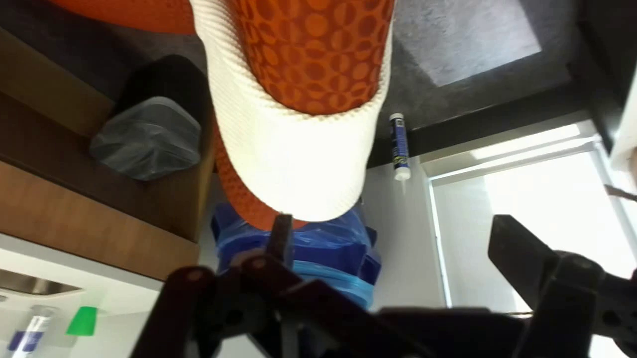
The spot at [615, 299] is how far from the spot at [61, 271]? Give it in cm. Just the number. Answer: 113
Which object, the spot at [61, 271] or the spot at [505, 17], has more distance to the camera? Answer: spot at [505, 17]
Is the spot at [104, 115] in front of the spot at [615, 299], as seen from the camera? Answer: nope
Can you tell how far the spot at [517, 212] is from the camera? Give it in cm. Just the number. Answer: 161
What's the z-distance of the spot at [498, 288] from the camera? Give it in cm. Just the number. Answer: 156
